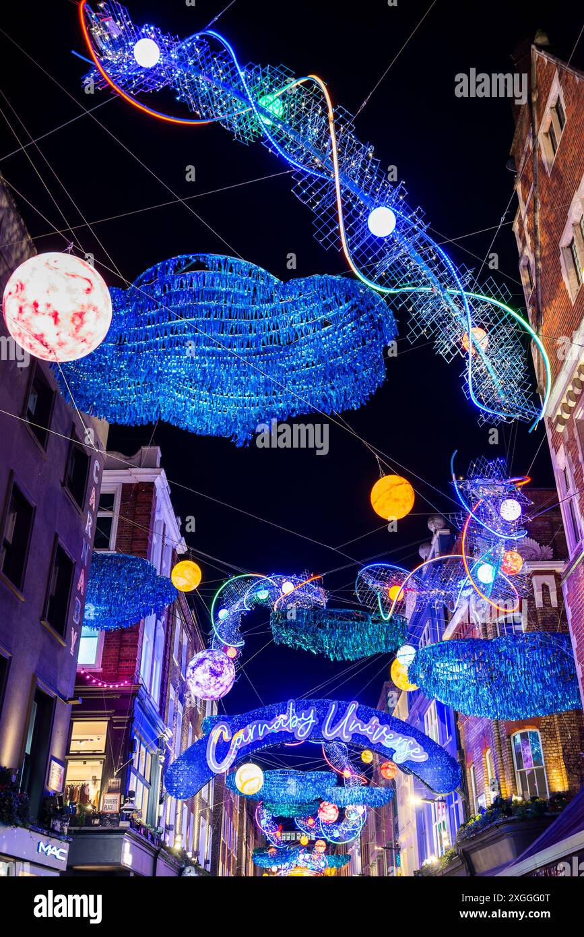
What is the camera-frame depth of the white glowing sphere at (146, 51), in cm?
619.9
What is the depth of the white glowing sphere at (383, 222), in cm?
678.1
